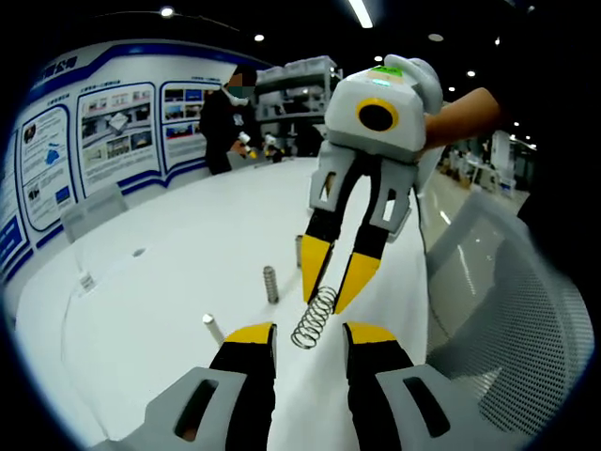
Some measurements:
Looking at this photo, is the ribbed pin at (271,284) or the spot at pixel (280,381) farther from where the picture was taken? ribbed pin at (271,284)
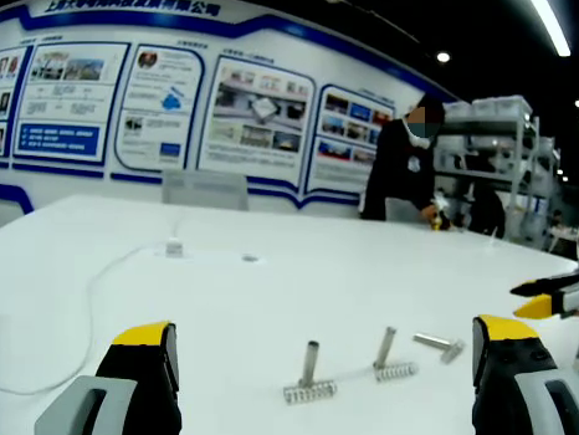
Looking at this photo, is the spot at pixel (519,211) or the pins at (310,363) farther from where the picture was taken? spot at pixel (519,211)
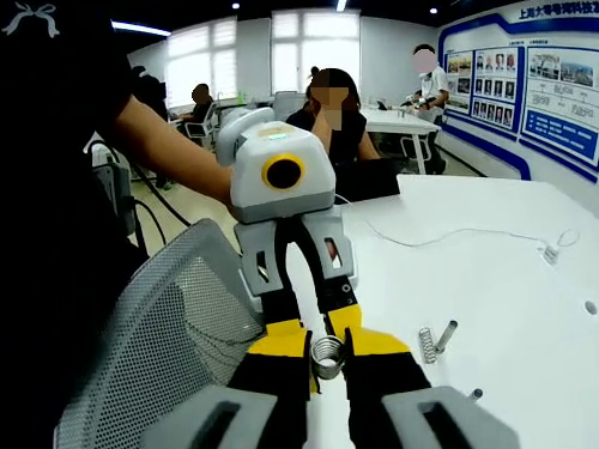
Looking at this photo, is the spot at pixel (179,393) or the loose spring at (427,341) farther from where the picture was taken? loose spring at (427,341)
